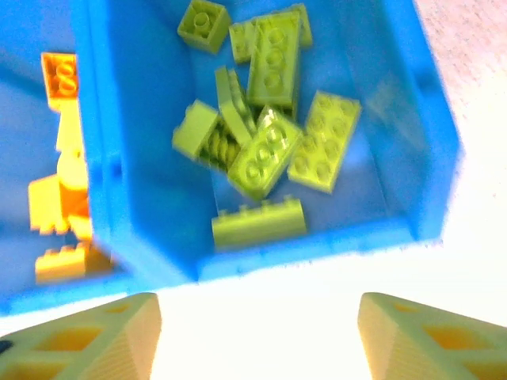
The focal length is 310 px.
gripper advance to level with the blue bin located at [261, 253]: 8.1 centimetres
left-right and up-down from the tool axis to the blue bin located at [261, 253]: Right 0.2 centimetres / down 4.1 centimetres
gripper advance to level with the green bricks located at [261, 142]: 14.3 centimetres
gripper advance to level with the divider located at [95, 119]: 8.8 centimetres
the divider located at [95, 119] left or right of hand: Left
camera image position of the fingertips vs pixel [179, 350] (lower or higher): Higher
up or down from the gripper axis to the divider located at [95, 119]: Up
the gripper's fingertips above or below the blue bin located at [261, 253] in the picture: Below
